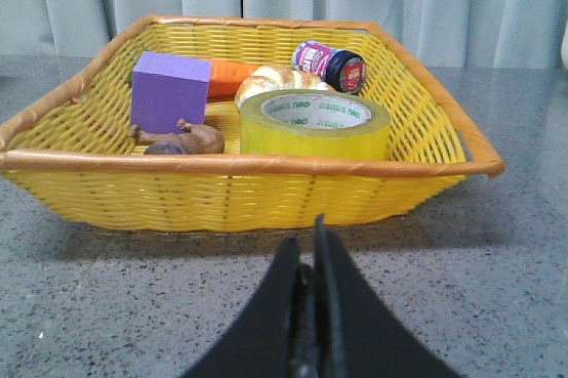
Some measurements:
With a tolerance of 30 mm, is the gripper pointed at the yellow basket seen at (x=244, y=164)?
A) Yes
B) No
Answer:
B
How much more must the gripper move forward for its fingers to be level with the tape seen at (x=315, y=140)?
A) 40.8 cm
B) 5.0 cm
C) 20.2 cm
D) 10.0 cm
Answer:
C
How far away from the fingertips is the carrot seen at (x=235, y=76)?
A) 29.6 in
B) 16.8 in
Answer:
B
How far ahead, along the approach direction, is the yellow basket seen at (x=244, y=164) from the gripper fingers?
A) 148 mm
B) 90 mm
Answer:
A
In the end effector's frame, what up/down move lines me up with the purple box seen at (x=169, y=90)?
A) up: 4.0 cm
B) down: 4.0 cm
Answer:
B
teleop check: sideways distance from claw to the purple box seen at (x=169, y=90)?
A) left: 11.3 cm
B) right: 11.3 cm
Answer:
A
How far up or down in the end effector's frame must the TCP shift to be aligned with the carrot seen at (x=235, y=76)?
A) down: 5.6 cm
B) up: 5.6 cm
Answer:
A
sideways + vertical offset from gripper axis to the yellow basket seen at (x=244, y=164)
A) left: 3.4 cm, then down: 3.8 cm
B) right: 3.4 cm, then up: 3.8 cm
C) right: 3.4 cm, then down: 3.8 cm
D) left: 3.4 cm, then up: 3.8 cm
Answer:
A
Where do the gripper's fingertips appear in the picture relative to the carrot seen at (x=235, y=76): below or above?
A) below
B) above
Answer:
A
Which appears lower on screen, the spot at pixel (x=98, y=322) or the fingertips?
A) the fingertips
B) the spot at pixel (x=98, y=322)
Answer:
B
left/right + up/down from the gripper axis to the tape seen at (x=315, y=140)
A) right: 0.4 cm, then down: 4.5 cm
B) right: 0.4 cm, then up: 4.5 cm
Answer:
A
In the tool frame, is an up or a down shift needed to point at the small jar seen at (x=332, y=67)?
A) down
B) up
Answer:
A
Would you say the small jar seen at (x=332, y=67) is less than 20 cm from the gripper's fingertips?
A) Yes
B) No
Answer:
B
